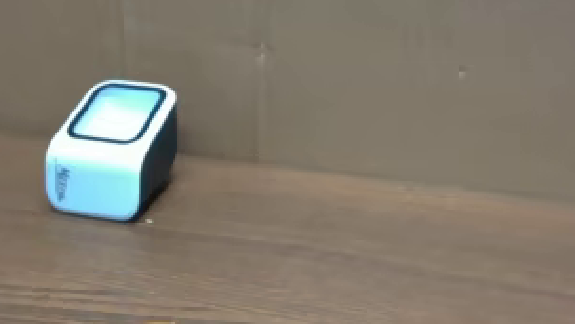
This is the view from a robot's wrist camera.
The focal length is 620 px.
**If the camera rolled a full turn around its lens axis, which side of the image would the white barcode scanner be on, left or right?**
Left.

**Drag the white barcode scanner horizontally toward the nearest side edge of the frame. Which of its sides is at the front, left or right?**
Left.

